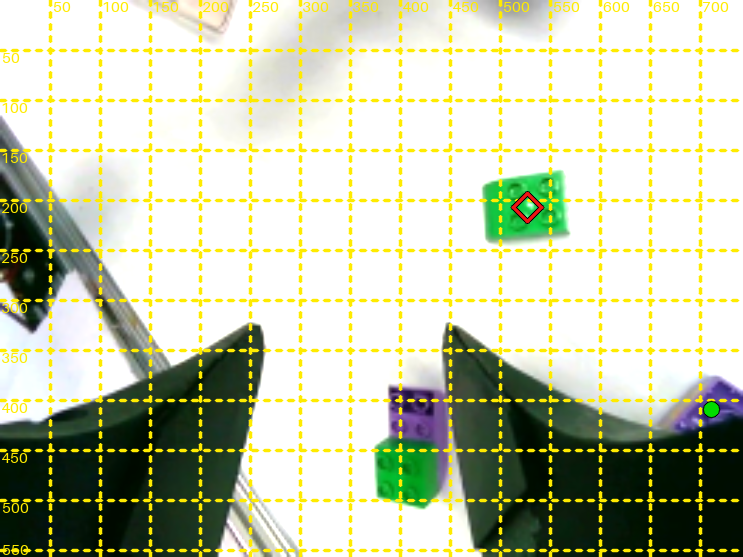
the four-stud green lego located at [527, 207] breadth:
1.3 in
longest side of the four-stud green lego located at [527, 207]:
1.8 in
